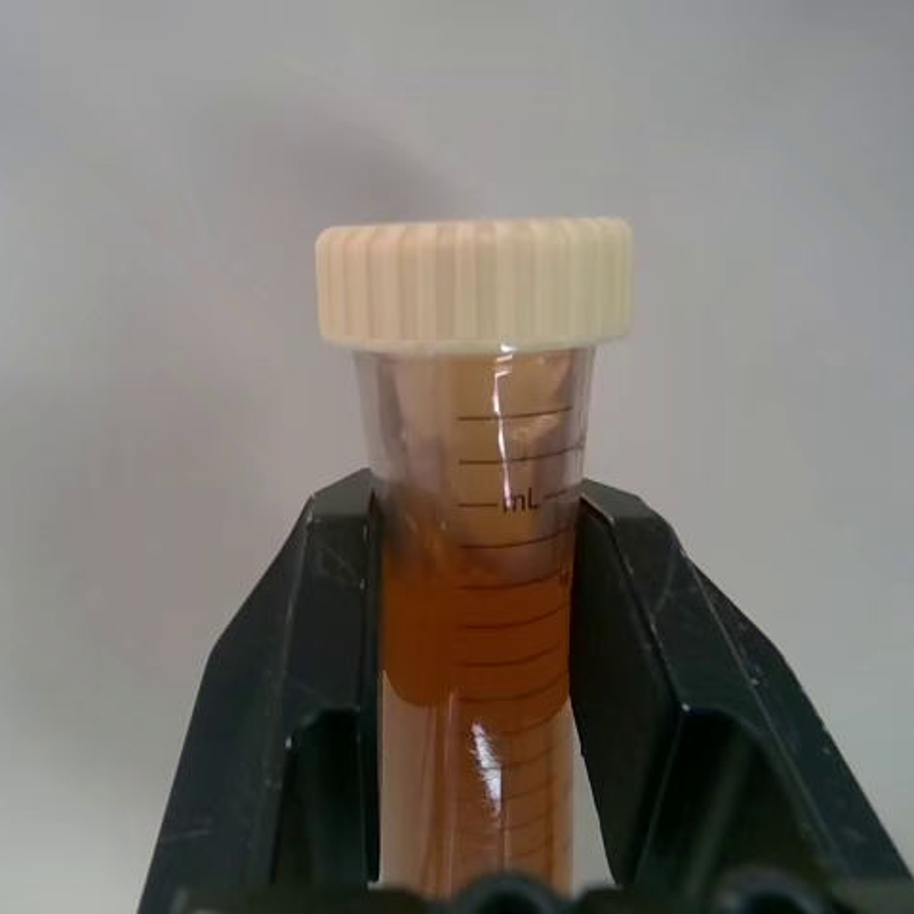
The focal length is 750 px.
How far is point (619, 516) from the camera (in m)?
0.08
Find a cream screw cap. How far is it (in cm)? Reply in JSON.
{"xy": [478, 284], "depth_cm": 7.0}
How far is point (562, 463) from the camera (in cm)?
7.9
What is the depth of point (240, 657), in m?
0.07
